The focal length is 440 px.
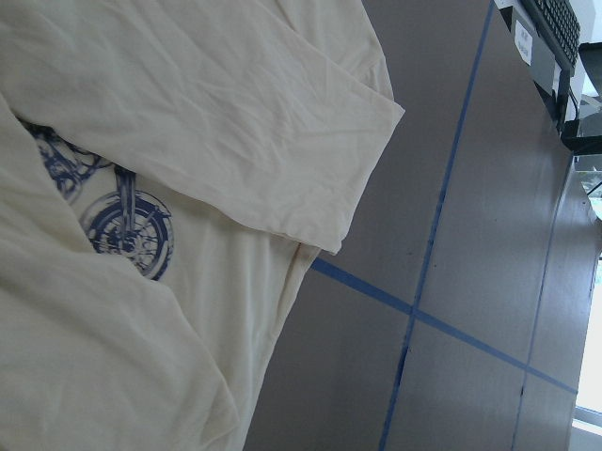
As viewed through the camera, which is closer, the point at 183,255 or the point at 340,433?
the point at 183,255

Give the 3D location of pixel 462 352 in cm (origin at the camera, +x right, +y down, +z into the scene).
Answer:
(19.2, 14.9, 52.4)

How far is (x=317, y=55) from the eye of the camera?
32.9 centimetres

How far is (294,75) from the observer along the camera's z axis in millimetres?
314

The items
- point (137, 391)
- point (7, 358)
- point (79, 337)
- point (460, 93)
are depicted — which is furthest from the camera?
point (460, 93)

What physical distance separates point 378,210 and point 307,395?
0.168 metres

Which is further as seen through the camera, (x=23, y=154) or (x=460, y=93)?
(x=460, y=93)

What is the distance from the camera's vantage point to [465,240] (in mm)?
514

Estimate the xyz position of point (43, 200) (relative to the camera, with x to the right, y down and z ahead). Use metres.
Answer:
(-0.123, -0.013, 0.209)

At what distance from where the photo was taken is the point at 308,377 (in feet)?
1.125

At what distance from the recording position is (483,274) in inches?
21.88

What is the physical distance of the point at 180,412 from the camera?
0.266 metres

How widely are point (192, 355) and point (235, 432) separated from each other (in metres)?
0.068

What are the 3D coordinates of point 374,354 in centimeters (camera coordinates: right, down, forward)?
(6.7, 11.6, 40.1)

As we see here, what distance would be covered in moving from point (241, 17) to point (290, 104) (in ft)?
0.212

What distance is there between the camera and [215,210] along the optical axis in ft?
0.909

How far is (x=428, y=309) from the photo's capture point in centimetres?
46.4

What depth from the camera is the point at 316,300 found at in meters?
0.343

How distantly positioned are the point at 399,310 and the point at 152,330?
0.252 m

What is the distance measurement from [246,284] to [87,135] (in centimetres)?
13.4

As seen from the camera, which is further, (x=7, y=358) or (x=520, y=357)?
(x=520, y=357)

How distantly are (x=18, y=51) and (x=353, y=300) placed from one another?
0.938 ft

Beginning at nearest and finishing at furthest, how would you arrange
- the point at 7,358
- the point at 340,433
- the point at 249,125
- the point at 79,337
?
the point at 7,358 → the point at 79,337 → the point at 249,125 → the point at 340,433
